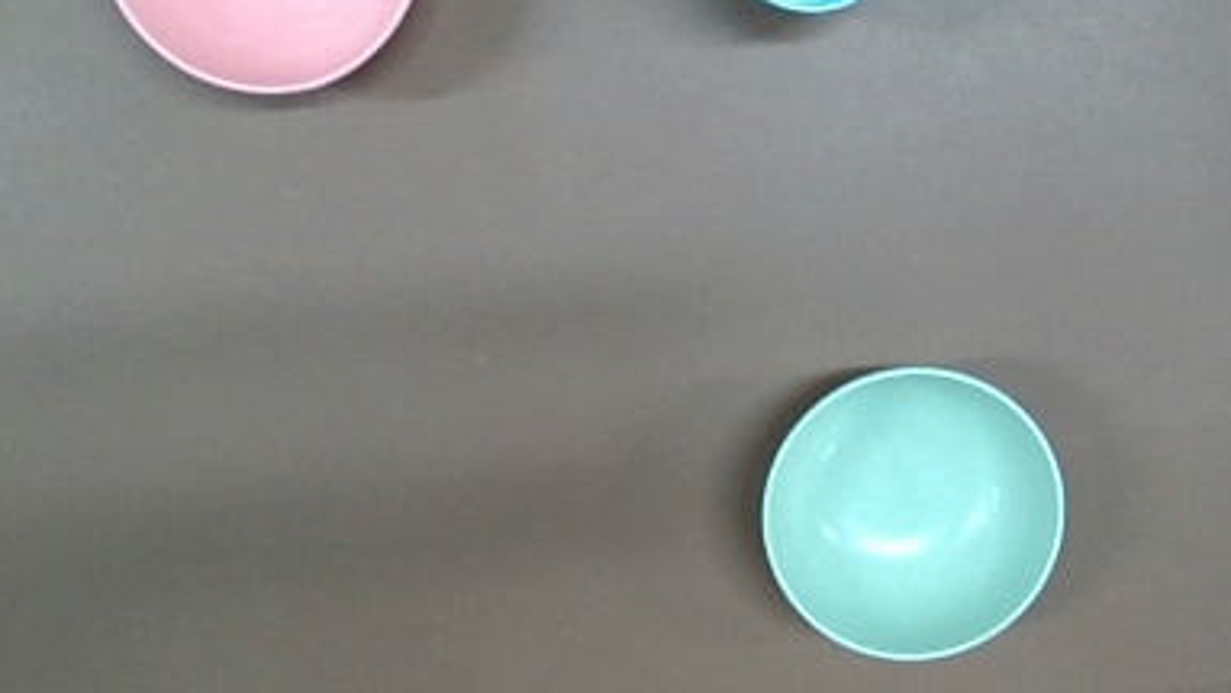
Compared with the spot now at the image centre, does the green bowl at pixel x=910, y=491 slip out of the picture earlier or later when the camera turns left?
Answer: Earlier.
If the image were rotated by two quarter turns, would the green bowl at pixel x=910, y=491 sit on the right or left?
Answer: Left.
